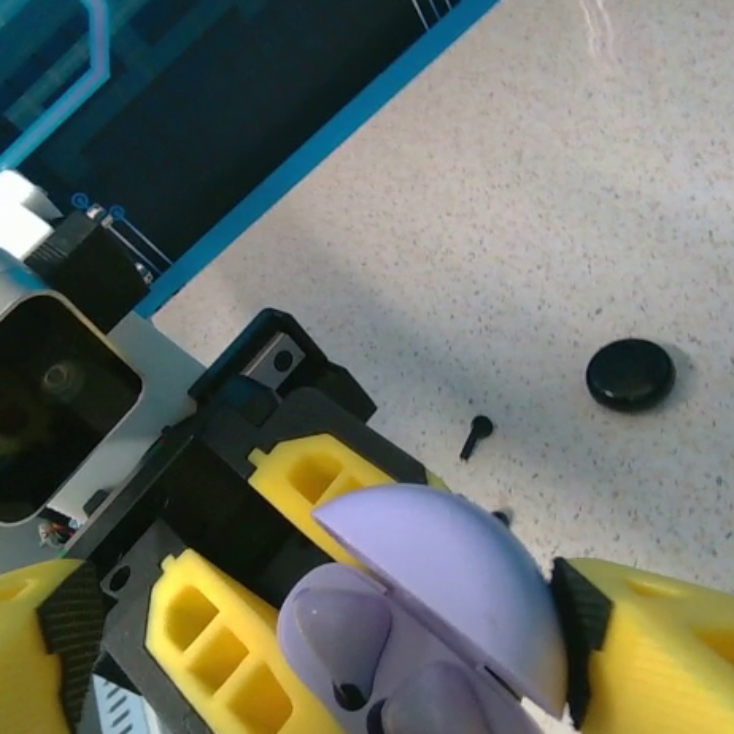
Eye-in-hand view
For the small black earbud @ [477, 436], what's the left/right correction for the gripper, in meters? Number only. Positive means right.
0.108

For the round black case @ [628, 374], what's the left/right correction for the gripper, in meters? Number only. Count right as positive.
0.186

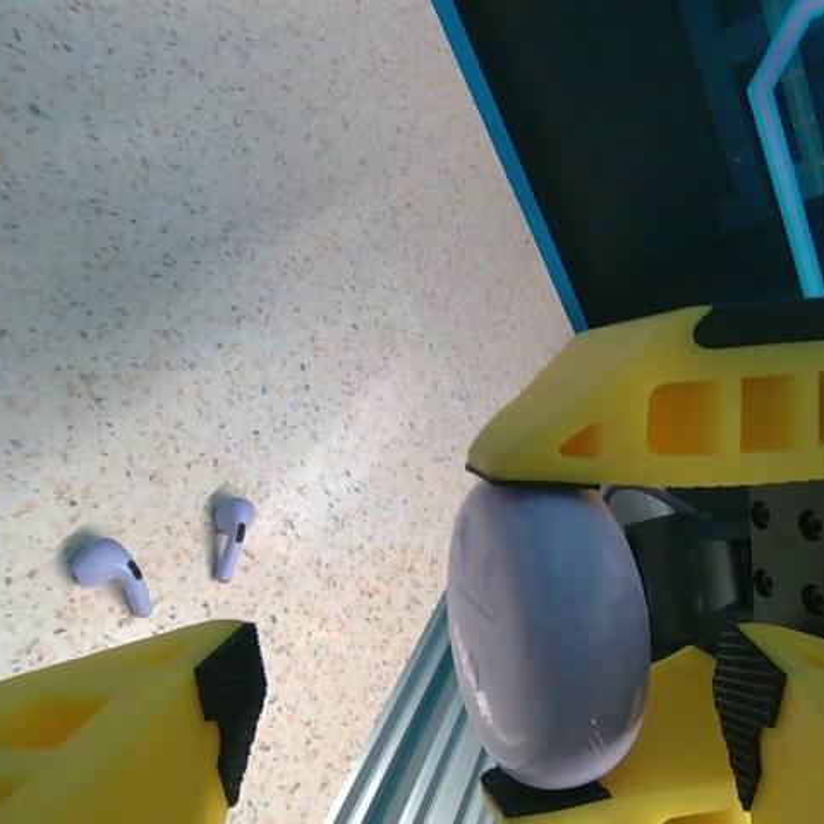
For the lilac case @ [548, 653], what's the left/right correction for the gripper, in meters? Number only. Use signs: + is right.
0.008

